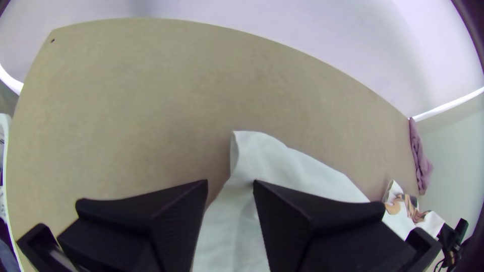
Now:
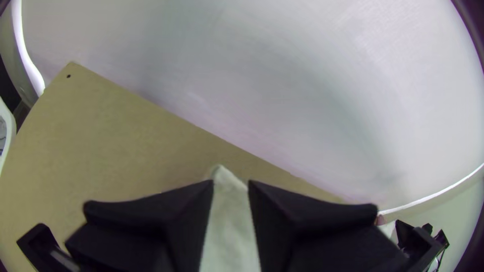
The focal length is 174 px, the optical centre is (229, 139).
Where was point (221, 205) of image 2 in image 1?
[256, 93]
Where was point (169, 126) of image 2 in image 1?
[171, 30]
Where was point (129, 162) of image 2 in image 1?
[133, 74]
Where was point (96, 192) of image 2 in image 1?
[100, 122]
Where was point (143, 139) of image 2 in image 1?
[145, 49]
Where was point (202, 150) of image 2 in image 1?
[215, 42]
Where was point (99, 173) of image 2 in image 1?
[100, 100]
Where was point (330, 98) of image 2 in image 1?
out of view
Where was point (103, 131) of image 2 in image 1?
[98, 59]
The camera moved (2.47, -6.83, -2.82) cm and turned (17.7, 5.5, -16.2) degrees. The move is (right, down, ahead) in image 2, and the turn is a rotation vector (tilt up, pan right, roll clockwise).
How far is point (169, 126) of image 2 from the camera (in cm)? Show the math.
Match in image 1: (171, 30)
Lens distortion: too large to triangulate
Depth ≈ 21.4 cm
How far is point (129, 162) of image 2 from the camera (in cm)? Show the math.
Match in image 1: (133, 74)
Lens distortion: too large to triangulate
Depth ≈ 17.3 cm
